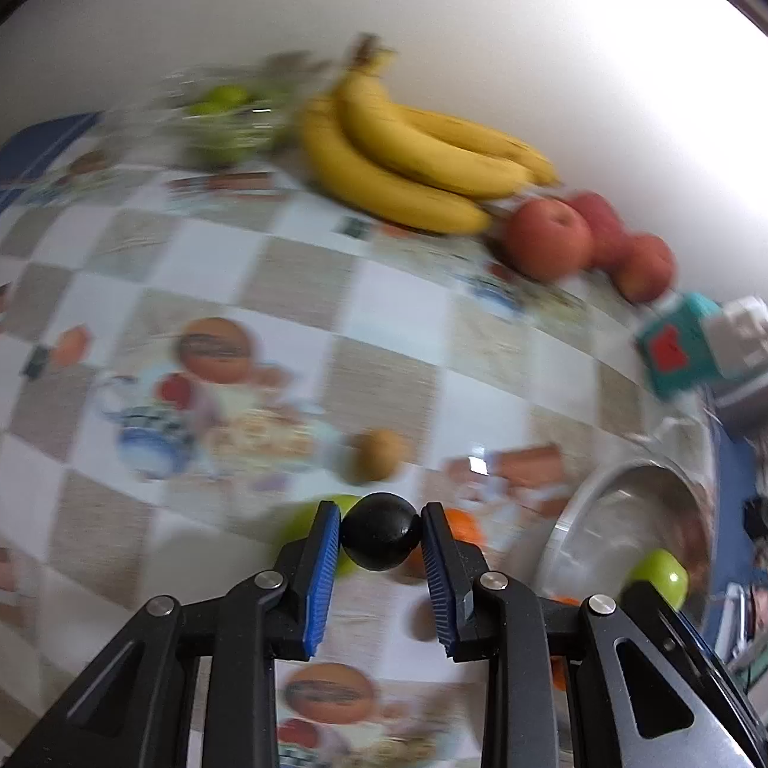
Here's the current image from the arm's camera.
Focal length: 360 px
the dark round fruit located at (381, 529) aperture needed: 2.5 cm
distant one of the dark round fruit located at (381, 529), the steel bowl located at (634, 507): The steel bowl
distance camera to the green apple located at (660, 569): 12.2 cm
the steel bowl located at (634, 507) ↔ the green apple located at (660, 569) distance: 12.6 cm
